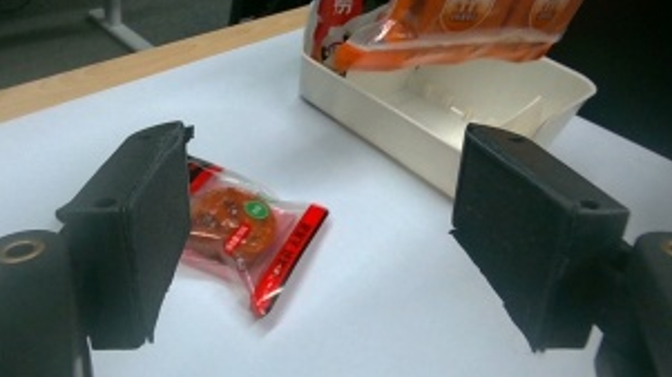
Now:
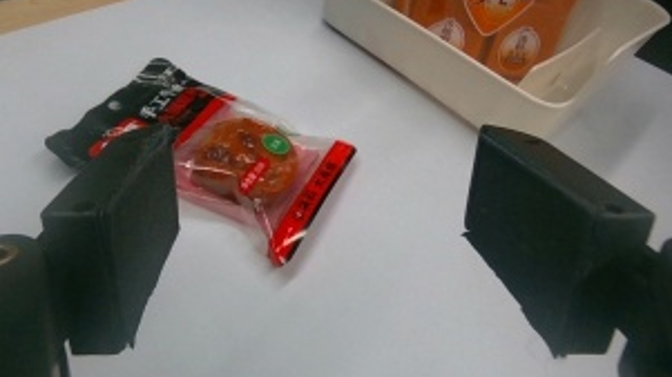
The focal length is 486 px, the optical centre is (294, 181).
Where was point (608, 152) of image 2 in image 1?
hidden
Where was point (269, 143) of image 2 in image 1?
[250, 209]
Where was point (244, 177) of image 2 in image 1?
[228, 240]
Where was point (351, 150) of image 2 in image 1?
[324, 212]
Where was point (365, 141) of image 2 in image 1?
[336, 204]
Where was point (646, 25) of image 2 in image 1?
[577, 95]
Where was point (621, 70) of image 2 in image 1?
[570, 131]
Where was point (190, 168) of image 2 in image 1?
hidden
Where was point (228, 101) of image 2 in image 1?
[215, 172]
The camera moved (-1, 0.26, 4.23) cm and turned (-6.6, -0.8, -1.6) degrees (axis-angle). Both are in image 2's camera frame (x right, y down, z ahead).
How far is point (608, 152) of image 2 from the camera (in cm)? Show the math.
Match in image 1: hidden, so can't triangulate
Depth by eye ≈ 38.0 cm
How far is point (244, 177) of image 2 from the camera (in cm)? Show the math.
Match in image 1: (228, 240)
Lens distortion: small
With the camera's turn undone = (228, 240) rotated by (6.6, 0.8, 1.6) degrees = (235, 182)
Shift in x = 235 - 244 = -9 px, too small to triangulate
Depth by eye ≈ 26.5 cm
